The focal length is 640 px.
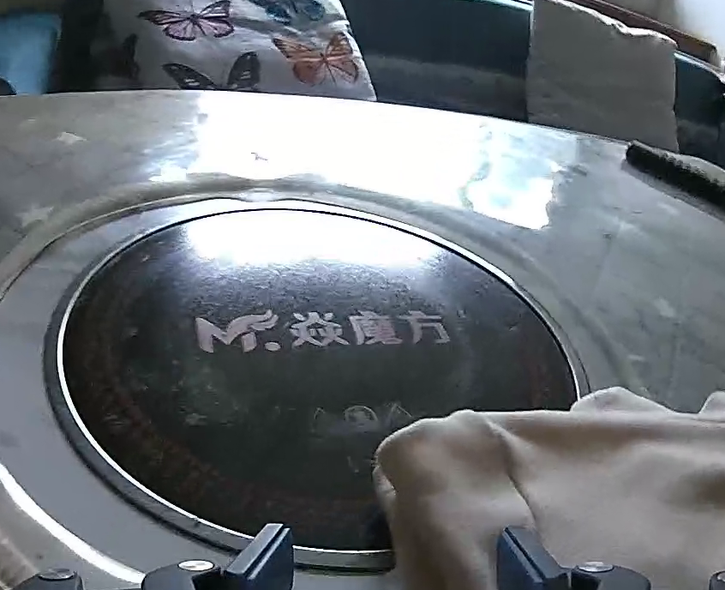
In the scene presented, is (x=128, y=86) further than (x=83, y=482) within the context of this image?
Yes

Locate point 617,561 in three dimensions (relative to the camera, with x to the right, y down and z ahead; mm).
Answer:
(72, 74, 159)

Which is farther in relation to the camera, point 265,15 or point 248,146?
point 265,15

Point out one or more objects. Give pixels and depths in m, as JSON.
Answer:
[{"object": "cream-coloured soft knit garment", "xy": [667, 512], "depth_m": 0.183}, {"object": "dark bar-shaped remote", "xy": [692, 182], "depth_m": 0.609}]

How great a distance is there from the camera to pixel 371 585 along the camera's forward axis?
0.180 meters

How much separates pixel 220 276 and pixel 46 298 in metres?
0.085

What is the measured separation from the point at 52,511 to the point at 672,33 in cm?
294.3

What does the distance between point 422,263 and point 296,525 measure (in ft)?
0.614

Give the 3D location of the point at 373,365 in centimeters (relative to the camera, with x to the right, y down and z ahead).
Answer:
(0.4, 3.0, 26.9)

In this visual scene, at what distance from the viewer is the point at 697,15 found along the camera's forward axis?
2.458m

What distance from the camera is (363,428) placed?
0.237 meters

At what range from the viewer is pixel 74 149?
40.3 centimetres

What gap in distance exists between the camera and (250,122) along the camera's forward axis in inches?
19.30

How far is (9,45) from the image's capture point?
3.721 feet

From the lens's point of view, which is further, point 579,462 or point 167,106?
point 167,106

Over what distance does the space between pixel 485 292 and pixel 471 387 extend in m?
0.081

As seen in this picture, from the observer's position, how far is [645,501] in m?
0.186

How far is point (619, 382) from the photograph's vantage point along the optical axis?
0.949 feet
